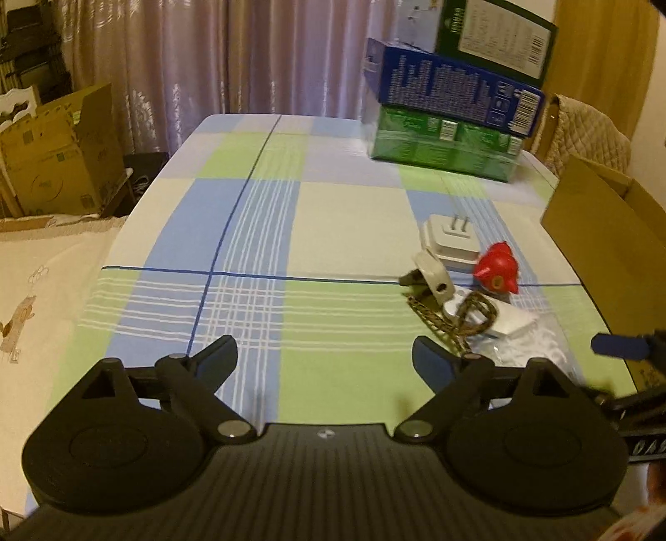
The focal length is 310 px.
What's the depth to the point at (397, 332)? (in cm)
25.1 cm.
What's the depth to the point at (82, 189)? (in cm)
75.0 cm.
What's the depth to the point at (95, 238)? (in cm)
69.0 cm.
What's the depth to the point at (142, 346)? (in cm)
21.5 cm.
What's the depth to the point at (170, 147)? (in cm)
141.5 cm.
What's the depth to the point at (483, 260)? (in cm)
28.1 cm.
